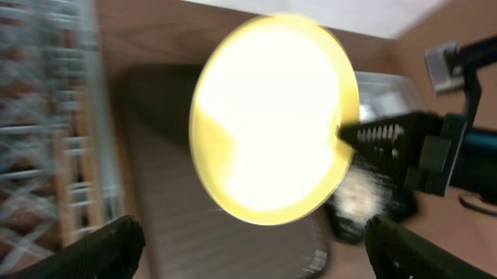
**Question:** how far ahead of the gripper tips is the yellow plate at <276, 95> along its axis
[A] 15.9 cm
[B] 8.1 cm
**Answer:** [A] 15.9 cm

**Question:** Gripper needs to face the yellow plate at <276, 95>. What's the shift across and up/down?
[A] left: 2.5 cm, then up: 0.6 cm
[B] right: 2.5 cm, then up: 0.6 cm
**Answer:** [B] right: 2.5 cm, then up: 0.6 cm

